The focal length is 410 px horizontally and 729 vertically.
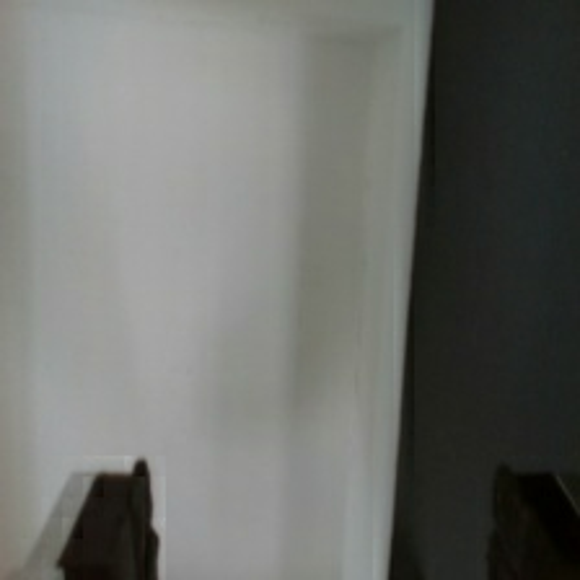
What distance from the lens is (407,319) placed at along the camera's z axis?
0.196 metres

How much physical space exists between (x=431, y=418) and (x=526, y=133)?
0.086 metres

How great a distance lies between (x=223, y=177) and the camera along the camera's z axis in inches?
7.34

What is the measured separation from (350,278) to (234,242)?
0.056 metres

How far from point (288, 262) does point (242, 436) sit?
5.5 centimetres

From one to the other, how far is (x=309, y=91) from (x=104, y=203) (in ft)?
0.320

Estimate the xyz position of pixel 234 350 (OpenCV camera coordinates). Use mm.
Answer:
(-29, 18, 198)

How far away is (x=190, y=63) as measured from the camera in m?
0.180

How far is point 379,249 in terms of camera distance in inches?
7.54

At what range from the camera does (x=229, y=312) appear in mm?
195

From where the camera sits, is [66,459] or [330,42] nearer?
[330,42]

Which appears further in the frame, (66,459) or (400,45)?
(66,459)

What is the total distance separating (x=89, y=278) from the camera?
0.193 metres

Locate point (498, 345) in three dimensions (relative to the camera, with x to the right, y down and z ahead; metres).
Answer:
(0.099, 0.016, 0.199)

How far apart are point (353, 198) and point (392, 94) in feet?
0.100

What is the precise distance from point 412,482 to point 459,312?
54 mm

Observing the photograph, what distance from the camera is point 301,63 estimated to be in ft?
0.591

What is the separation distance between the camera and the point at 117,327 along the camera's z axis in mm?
196

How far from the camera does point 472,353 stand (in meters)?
0.199

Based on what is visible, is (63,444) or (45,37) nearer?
(45,37)

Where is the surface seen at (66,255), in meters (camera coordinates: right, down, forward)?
(-0.106, -0.008, 0.191)
